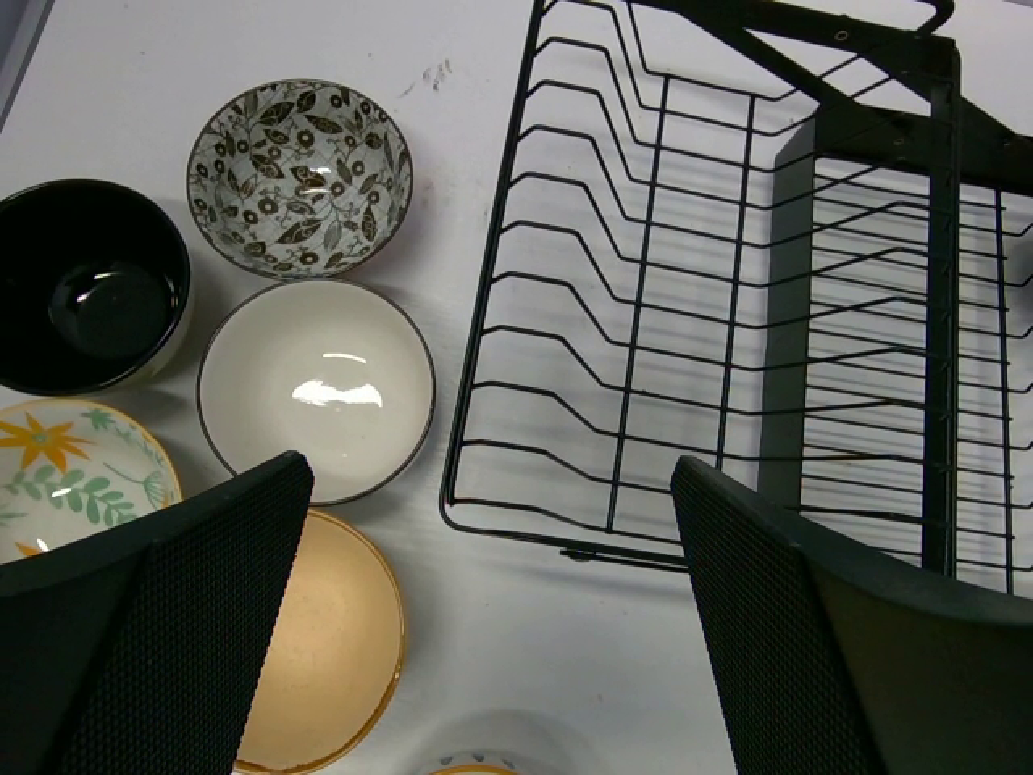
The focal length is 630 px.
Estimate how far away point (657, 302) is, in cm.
40.0
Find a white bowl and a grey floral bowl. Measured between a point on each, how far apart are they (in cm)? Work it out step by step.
White bowl: pixel (317, 370), depth ~ 35.2 cm
Grey floral bowl: pixel (299, 176), depth ~ 38.2 cm
Gap in the image plane ~ 12.0 cm
Depth gap = 38.2 - 35.2 = 3.0 cm
Total distance = sqrt(gap in the image plane**2 + depth gap**2) = sqrt(12.0**2 + 3.0**2) = 12.4 cm
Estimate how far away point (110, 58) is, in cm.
40.3
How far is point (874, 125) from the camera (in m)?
0.364
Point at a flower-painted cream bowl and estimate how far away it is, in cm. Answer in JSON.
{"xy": [84, 469], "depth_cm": 33.7}
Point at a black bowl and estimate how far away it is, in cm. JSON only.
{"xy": [94, 286], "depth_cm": 35.4}
